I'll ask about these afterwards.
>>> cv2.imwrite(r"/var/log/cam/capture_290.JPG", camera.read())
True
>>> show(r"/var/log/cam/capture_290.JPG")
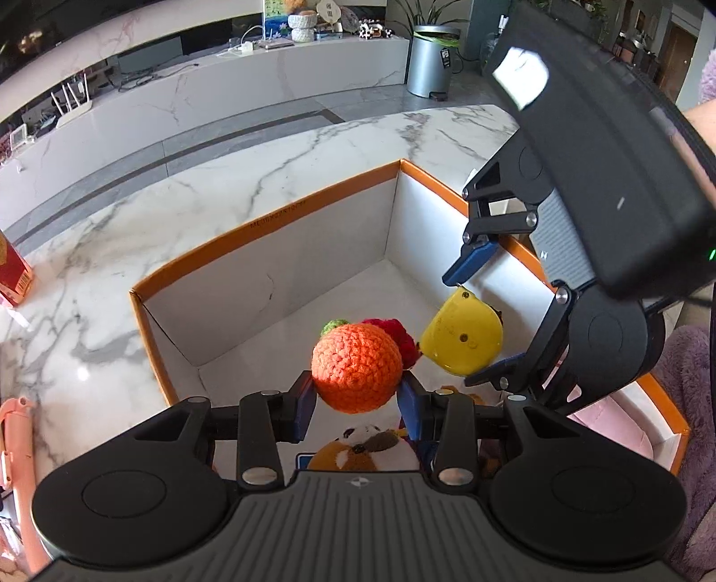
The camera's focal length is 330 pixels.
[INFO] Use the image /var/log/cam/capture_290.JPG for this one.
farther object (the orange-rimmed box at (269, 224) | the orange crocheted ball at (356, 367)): orange-rimmed box
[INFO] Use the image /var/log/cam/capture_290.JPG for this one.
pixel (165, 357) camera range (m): 0.167
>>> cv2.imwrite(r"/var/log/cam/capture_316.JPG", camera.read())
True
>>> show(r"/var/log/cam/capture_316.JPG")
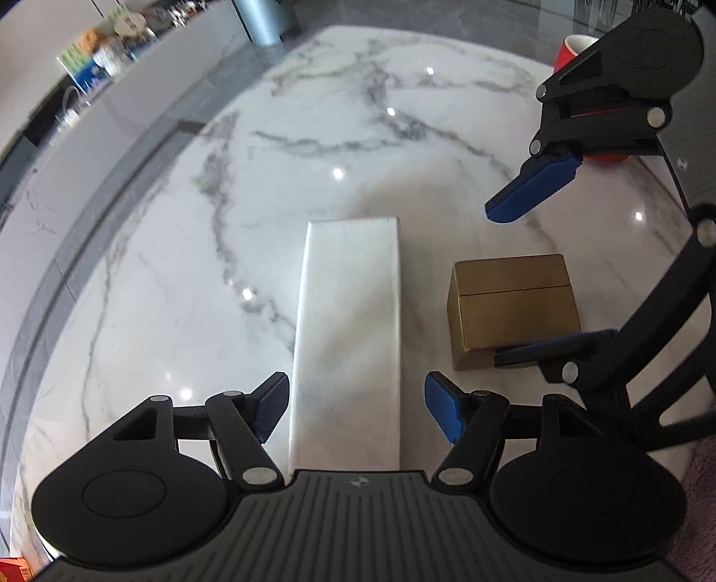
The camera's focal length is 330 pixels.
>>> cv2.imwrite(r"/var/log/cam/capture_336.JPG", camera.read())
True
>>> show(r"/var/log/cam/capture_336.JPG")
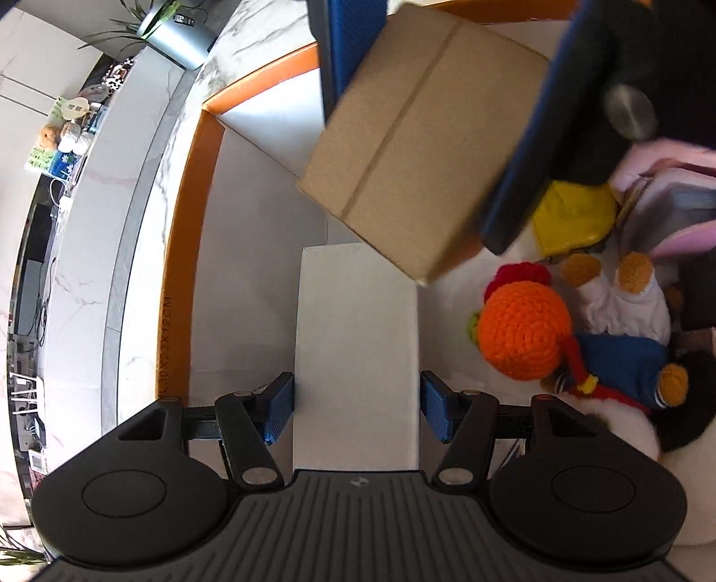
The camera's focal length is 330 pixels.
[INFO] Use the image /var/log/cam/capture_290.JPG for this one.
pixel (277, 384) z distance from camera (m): 0.255
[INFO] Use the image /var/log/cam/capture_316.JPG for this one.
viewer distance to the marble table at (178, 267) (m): 0.272
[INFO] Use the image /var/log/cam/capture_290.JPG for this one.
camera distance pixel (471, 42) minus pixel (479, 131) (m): 1.366
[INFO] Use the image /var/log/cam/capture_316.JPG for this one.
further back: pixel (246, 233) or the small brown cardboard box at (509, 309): pixel (246, 233)
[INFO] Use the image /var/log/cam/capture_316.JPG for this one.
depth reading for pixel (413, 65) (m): 0.318
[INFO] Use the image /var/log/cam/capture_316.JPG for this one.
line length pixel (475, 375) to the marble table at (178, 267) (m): 0.259
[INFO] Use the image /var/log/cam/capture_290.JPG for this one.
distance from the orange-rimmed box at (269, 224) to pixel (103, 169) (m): 1.600
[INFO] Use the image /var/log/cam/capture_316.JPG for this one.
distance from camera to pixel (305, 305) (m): 0.186
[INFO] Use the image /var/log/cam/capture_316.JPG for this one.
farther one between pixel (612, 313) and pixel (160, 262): pixel (160, 262)
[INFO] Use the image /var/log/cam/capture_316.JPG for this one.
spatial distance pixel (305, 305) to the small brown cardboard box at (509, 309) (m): 0.109
